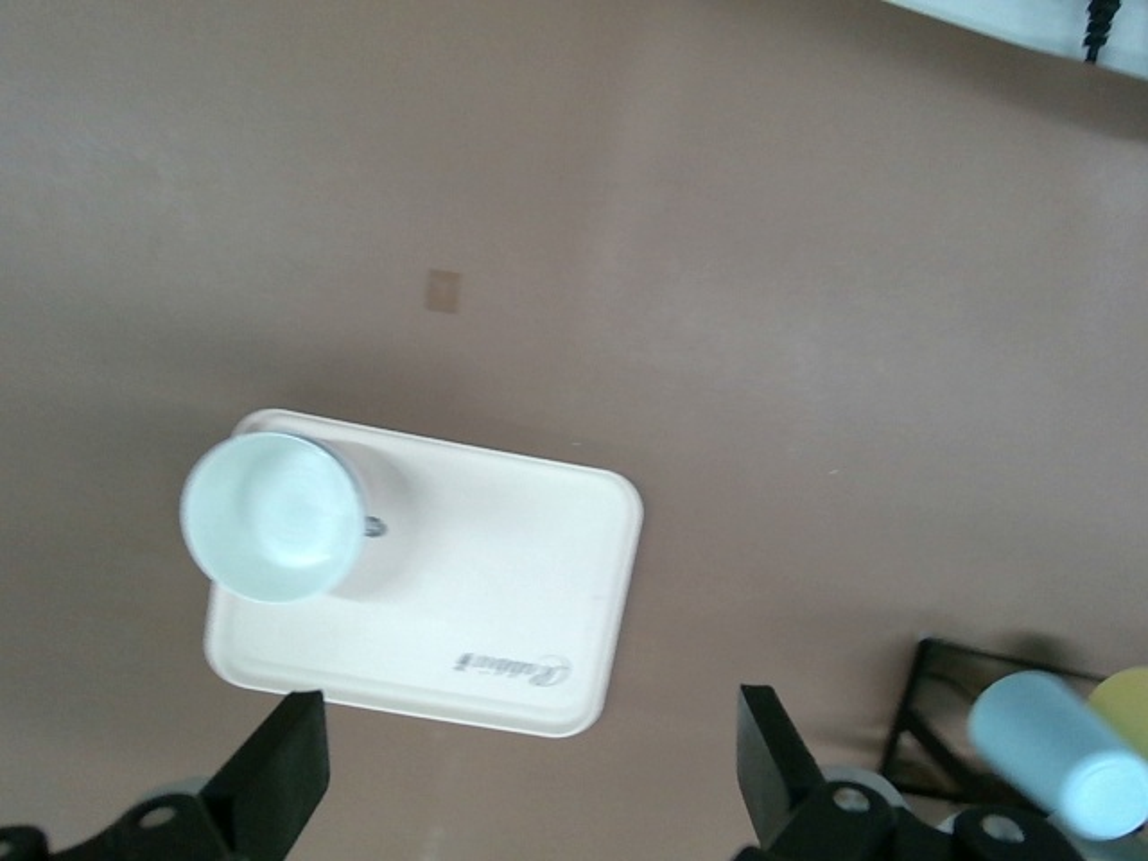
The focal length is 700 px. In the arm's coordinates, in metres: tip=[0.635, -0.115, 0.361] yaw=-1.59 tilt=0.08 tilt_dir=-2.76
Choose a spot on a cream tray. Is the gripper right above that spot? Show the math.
Cream tray: pixel (521, 574)
Spot straight below the gripper: (551, 443)
Gap right in the picture ≈ -0.026 m
Gap up in the picture ≈ -0.102 m
Picture right, in the arm's axes = (cos(yaw), sin(yaw)) = (cos(-1.59), sin(-1.59)) = (-0.019, -1.000)
Picture up, in the arm's axes = (-sin(yaw), cos(yaw)) = (1.000, -0.019)
Move = gap right × picture right + gap up × picture up = -0.026 × (-0.019, -1.000) + (-0.102) × (1.000, -0.019) = (-0.102, 0.028) m
Goal = tip + move = (0.635, -0.115) + (-0.102, 0.028) = (0.533, -0.087) m
Distance to move = √((-0.102)² + 0.028²) = 0.106 m
Lined up (within 0.02 m)? 0.106 ≥ 0.02, so no
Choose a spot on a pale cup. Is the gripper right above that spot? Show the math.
Pale cup: pixel (273, 517)
Spot straight below the gripper: (551, 443)
Gap right in the picture ≈ -0.204 m
Gap up in the picture ≈ -0.046 m
Picture right, in the arm's axes = (cos(yaw), sin(yaw)) = (cos(-1.59), sin(-1.59)) = (-0.019, -1.000)
Picture up, in the arm's axes = (-sin(yaw), cos(yaw)) = (1.000, -0.019)
Move = gap right × picture right + gap up × picture up = -0.204 × (-0.019, -1.000) + (-0.046) × (1.000, -0.019) = (-0.042, 0.205) m
Goal = tip + move = (0.635, -0.115) + (-0.042, 0.205) = (0.593, 0.090) m
Distance to move = √((-0.042)² + 0.205²) = 0.209 m
Lined up (within 0.02 m)? 0.209 ≥ 0.02, so no
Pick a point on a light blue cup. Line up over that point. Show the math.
Light blue cup: pixel (1059, 754)
Spot straight below the gripper: (551, 443)
Gap right in the picture ≈ 0.308 m
Gap up in the picture ≈ -0.178 m
Picture right, in the arm's axes = (cos(yaw), sin(yaw)) = (cos(-1.59), sin(-1.59)) = (-0.019, -1.000)
Picture up, in the arm's axes = (-sin(yaw), cos(yaw)) = (1.000, -0.019)
Move = gap right × picture right + gap up × picture up = 0.308 × (-0.019, -1.000) + (-0.178) × (1.000, -0.019) = (-0.184, -0.305) m
Goal = tip + move = (0.635, -0.115) + (-0.184, -0.305) = (0.451, -0.420) m
Distance to move = √((-0.184)² + (-0.305)²) = 0.356 m
Lined up before moving (within 0.02 m)? 0.356 ≥ 0.02, so no
